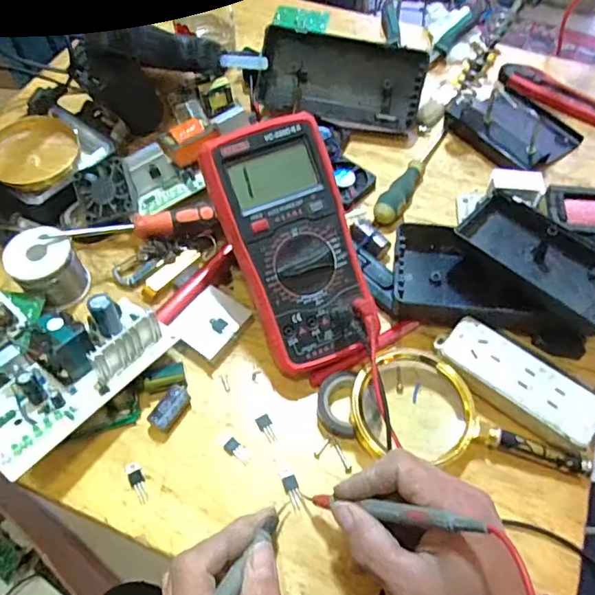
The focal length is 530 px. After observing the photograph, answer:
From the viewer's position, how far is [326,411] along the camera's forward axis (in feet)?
1.285

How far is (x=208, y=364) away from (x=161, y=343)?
4.4cm

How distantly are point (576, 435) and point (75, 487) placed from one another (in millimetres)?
358

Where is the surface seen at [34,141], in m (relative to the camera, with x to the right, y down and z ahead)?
(-0.252, -0.149, 0.504)

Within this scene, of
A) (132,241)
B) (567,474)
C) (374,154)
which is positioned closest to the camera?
(567,474)

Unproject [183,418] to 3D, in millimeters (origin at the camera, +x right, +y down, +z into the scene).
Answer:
(-88, 93, 407)

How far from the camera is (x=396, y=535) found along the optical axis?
30.5 cm

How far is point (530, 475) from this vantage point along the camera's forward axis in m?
0.379

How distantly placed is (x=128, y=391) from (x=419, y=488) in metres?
0.227

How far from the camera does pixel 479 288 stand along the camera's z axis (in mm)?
436

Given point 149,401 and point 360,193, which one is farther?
point 360,193

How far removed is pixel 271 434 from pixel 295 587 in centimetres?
10.2

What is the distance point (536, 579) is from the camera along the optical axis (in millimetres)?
344

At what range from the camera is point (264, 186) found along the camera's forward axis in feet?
1.257

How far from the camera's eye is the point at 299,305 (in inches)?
15.49

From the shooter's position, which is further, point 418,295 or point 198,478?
point 418,295

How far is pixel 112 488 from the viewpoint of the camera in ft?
1.240

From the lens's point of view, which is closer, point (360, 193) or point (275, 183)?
point (275, 183)

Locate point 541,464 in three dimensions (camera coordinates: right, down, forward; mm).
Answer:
(177, 121, 381)

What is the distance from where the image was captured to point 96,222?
1.557 feet

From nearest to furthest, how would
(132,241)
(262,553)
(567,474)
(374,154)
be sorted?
1. (262,553)
2. (567,474)
3. (132,241)
4. (374,154)

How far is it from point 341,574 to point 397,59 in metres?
0.477

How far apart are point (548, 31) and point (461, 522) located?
1.609 m
